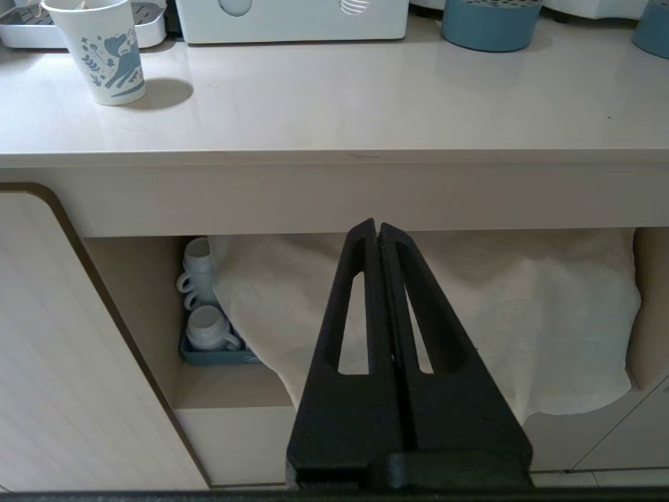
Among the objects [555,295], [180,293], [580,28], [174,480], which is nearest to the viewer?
[580,28]

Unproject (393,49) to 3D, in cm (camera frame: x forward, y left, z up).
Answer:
(57.3, -7.5, 25.3)

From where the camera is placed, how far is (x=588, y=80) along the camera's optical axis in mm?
517

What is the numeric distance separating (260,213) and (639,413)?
2.680ft

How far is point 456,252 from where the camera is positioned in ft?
2.35

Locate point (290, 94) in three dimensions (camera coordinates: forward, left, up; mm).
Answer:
(482, 45, 165)

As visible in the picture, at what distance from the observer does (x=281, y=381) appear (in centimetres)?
78.0

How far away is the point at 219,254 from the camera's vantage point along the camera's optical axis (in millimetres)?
749

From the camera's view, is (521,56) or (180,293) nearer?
(521,56)

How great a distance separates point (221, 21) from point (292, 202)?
0.887ft

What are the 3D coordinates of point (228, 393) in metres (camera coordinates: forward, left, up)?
(0.770, 0.177, -0.241)

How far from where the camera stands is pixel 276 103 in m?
0.47

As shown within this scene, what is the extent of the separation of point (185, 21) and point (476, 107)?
14.16 inches

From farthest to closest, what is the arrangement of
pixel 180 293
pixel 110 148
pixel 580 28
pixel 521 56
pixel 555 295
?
pixel 180 293 → pixel 555 295 → pixel 580 28 → pixel 521 56 → pixel 110 148

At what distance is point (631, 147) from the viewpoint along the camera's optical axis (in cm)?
41.6

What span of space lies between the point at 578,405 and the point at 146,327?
2.345 ft

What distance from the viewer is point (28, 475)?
0.87 m

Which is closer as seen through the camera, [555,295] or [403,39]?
[403,39]

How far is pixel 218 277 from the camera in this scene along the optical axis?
2.418 ft

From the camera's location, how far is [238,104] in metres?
0.47

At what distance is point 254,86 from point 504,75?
284 mm

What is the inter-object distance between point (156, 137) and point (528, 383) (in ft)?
2.19

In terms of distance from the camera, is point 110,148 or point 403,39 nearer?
point 110,148
